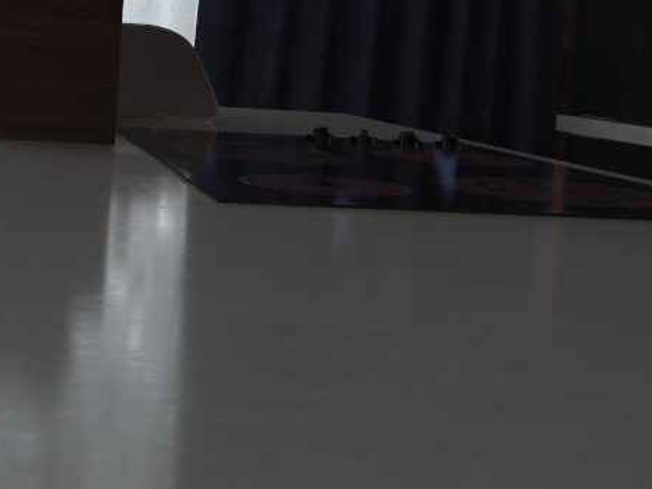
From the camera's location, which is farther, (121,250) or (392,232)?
(392,232)

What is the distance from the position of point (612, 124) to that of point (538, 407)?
270cm

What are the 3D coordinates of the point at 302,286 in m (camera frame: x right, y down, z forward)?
(-0.01, 0.02, 0.65)

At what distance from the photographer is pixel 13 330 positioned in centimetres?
50

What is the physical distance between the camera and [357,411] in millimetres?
431

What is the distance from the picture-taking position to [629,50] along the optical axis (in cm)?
305

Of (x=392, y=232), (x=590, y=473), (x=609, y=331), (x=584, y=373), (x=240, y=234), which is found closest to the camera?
(x=590, y=473)

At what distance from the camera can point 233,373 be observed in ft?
1.53

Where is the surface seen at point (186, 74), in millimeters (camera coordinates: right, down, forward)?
(-217, -265, 1983)

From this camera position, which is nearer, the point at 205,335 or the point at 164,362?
the point at 164,362

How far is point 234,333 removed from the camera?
0.53m

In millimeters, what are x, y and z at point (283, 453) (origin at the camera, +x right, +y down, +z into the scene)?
(-13, 60, 380)

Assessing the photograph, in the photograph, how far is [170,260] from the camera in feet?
2.27

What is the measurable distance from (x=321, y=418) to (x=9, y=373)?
0.36 ft

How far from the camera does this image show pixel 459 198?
3.57 feet

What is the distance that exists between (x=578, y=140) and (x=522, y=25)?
33cm

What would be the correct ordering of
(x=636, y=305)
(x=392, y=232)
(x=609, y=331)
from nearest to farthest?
(x=609, y=331) → (x=636, y=305) → (x=392, y=232)

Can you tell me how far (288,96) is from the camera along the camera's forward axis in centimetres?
322

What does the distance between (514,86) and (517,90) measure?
2cm

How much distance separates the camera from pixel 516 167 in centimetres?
146

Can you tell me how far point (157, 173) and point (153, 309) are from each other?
1.94ft

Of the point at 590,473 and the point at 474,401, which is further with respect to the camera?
the point at 474,401

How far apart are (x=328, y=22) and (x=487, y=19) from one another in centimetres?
43
